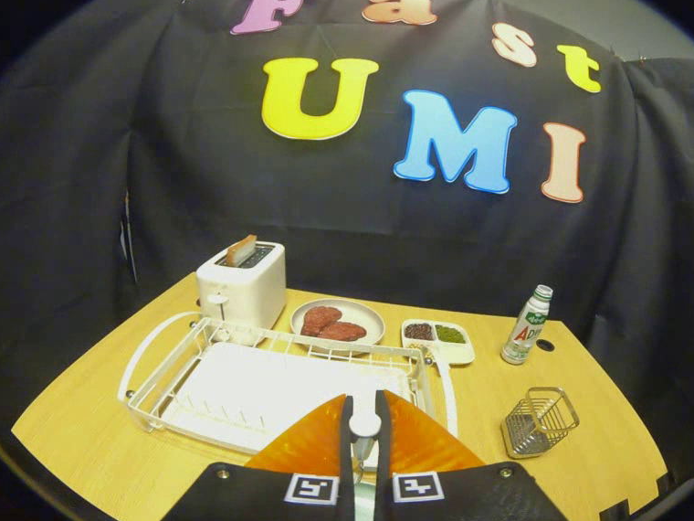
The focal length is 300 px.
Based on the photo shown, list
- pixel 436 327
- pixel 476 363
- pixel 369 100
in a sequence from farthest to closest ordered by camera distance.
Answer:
pixel 369 100
pixel 436 327
pixel 476 363

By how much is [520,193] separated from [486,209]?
136mm

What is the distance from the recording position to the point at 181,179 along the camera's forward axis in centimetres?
79.0

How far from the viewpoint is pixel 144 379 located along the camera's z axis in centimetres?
38.6

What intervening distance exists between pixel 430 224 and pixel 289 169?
438 millimetres

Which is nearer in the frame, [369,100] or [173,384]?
[173,384]

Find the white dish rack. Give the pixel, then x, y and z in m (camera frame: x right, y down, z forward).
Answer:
[274,381], at (-0.120, 0.221, 0.436)

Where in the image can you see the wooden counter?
(87,451)

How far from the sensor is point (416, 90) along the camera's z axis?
721 mm

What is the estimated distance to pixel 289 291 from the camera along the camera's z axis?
2.577 ft

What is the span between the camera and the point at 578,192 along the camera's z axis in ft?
2.53

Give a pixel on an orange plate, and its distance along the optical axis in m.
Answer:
(310, 445), 0.085 m

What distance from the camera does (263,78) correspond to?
70.8 centimetres

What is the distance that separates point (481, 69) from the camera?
0.68m

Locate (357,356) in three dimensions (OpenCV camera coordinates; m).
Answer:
(0.018, 0.204, 0.533)

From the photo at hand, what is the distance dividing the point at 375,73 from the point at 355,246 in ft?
1.97

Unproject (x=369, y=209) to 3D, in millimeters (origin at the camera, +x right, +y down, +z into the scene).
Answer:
(61, -163, 821)

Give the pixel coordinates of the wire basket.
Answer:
(540,421)

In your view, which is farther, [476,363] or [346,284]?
[346,284]

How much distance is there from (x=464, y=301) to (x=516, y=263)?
0.735 feet

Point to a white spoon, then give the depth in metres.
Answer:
(362, 437), 0.096 metres

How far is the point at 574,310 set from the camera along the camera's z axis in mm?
880
